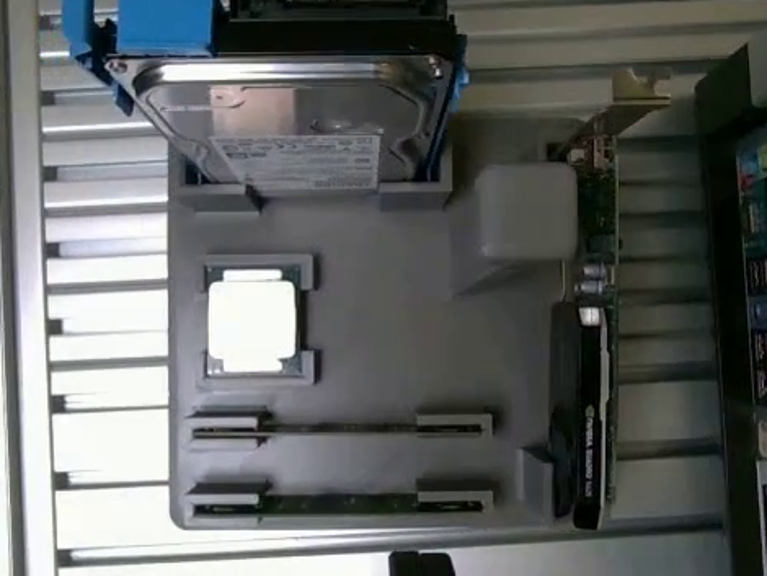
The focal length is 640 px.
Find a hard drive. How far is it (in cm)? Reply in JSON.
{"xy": [284, 97], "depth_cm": 19.5}
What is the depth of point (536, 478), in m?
0.301
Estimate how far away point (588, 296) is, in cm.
26.2
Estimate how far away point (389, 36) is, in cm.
17.9
